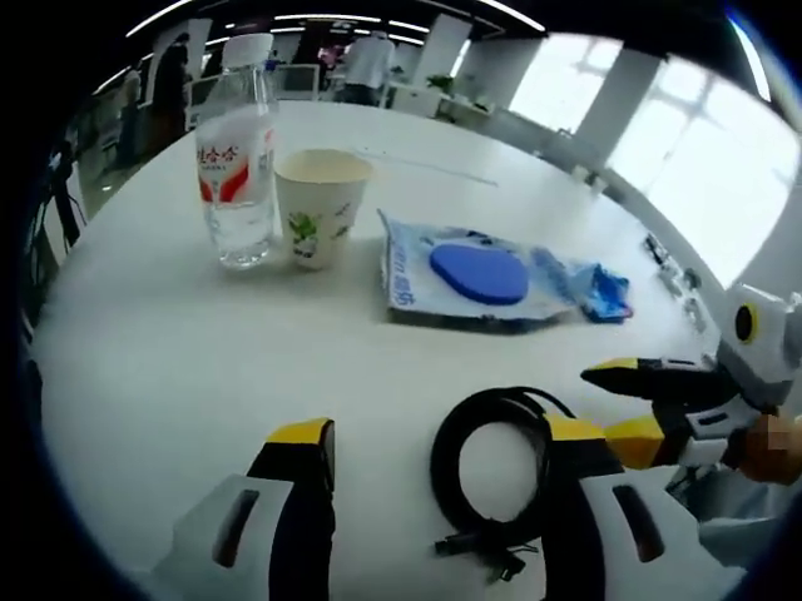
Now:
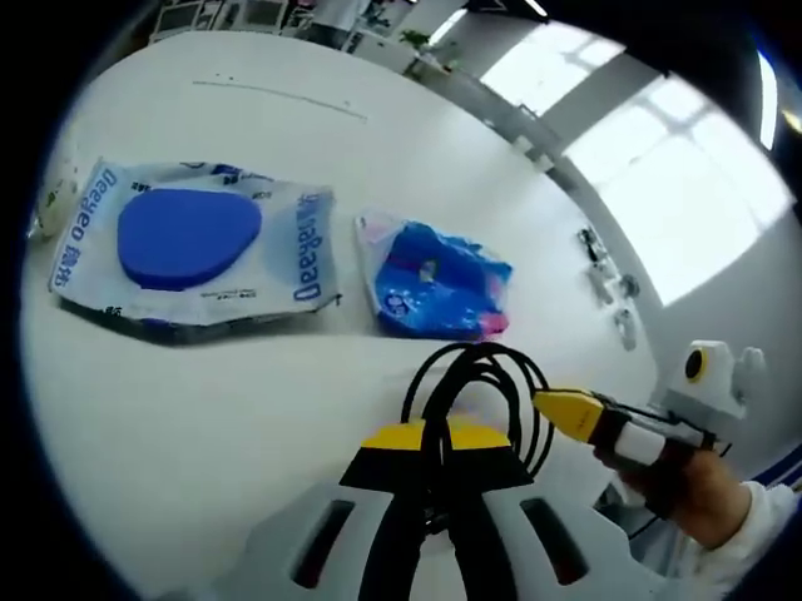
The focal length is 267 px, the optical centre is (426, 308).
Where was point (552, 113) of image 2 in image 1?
[584, 128]
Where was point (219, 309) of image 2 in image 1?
[541, 312]
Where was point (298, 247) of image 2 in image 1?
[553, 280]
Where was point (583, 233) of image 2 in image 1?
[646, 241]
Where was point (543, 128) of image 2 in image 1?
[582, 146]
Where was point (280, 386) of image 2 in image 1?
[569, 347]
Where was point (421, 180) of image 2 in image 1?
[556, 231]
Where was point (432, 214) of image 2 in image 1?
[574, 254]
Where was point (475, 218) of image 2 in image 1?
[590, 251]
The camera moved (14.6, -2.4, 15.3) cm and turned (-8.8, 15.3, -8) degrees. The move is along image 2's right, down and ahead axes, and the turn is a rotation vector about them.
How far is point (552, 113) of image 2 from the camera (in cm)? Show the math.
Same point in image 1: (584, 128)
Lens distortion: too large to triangulate
Depth ≈ 212.8 cm
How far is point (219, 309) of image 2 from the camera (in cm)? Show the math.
Same point in image 1: (541, 312)
Lens distortion: too large to triangulate
Depth ≈ 10.3 cm
